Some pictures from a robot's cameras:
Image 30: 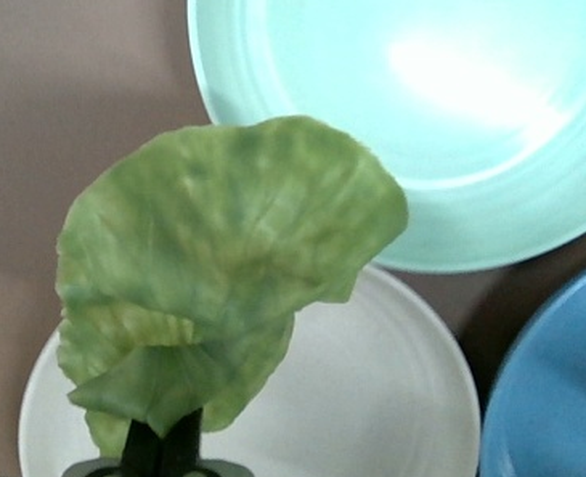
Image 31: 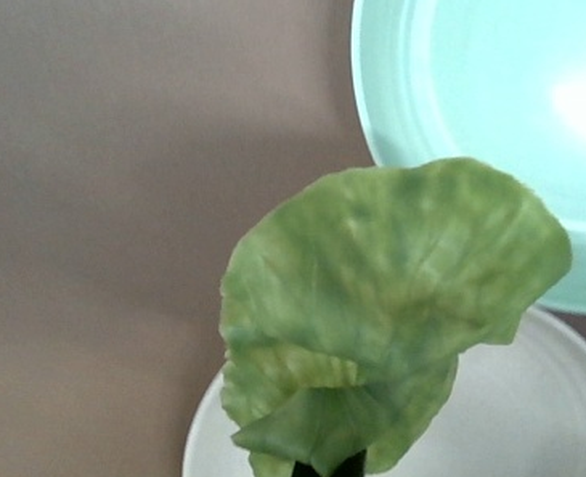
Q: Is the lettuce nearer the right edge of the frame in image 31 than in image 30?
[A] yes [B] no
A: A
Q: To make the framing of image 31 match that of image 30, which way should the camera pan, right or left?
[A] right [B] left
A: A
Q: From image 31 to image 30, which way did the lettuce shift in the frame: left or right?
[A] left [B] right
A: A
